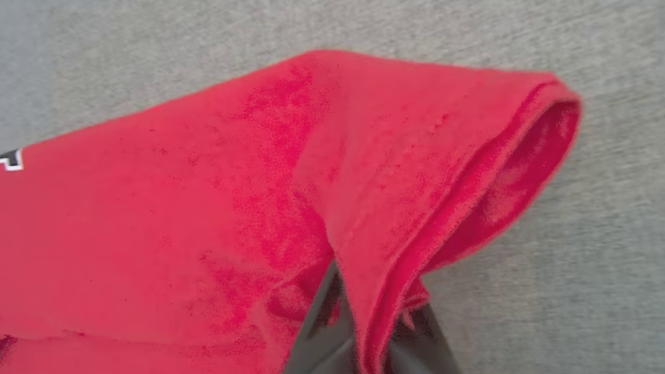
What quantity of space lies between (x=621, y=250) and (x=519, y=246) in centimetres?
2.6

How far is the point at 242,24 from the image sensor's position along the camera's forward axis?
0.17 metres

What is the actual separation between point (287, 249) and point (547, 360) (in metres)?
0.09

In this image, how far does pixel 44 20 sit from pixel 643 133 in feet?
0.80

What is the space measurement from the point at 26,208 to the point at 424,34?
0.20 meters

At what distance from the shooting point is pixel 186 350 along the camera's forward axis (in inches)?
7.53

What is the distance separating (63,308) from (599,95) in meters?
0.23

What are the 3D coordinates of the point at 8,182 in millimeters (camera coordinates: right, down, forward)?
(-154, -2, 226)

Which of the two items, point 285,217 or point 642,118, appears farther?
point 285,217

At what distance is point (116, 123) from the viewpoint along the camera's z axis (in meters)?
0.19

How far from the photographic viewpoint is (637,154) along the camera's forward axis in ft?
0.38

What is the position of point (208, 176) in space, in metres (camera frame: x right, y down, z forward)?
(-0.046, -0.004, 0.175)

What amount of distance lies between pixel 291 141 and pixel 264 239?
3.5 centimetres

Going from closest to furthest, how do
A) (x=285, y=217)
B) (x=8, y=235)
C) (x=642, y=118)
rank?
(x=642, y=118), (x=285, y=217), (x=8, y=235)

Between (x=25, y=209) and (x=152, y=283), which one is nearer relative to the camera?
(x=152, y=283)

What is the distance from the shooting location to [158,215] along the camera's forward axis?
7.36 inches

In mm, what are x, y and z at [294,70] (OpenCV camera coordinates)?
(-12, -37, 152)

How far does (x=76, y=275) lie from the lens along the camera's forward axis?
20.9cm

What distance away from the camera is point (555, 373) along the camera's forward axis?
13.0 cm

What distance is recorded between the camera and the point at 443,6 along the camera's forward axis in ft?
0.45

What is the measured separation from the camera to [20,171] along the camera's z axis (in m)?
0.22

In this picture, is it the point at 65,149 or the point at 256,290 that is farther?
the point at 65,149

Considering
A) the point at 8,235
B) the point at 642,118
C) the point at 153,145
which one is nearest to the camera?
the point at 642,118
